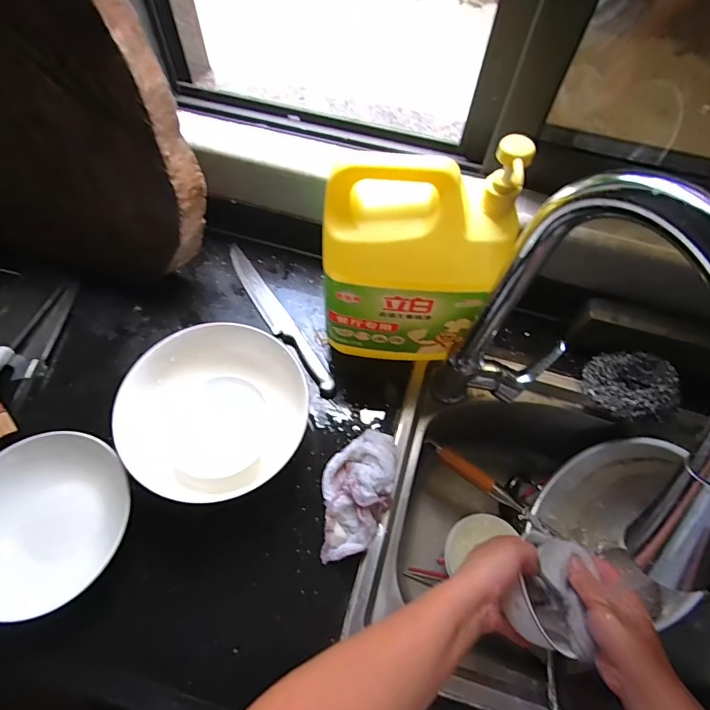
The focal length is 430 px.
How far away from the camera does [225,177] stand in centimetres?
59.1

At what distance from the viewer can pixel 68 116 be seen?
0.45 meters

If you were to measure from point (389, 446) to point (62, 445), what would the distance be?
14.30 inches

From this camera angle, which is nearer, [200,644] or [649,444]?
[200,644]

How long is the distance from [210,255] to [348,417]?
0.33 meters

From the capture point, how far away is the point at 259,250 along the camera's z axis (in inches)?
26.38

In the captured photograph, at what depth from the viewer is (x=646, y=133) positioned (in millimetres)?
788

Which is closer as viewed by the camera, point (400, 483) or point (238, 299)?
point (400, 483)

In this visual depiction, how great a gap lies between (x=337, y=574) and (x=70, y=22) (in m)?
0.60

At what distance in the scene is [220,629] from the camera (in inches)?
17.41

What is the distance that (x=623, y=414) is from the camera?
0.55 metres

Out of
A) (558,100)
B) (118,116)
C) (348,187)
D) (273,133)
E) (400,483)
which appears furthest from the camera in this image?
(558,100)

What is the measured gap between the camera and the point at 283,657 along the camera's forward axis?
425mm

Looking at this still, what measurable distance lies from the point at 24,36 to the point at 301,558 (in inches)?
23.02

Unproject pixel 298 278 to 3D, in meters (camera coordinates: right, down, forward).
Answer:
(-0.085, -0.116, 0.650)

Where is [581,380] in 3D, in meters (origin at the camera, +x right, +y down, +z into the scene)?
(0.310, 0.035, 0.588)

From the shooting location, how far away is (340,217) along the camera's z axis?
0.41m

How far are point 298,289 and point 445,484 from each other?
0.39 metres

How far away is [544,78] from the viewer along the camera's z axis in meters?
0.44

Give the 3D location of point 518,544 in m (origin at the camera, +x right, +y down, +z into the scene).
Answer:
(0.164, 0.190, 0.431)

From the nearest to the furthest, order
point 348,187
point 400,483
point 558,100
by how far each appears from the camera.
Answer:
point 348,187 < point 400,483 < point 558,100

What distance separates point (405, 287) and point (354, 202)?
0.321 ft

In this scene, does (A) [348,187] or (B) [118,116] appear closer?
(A) [348,187]
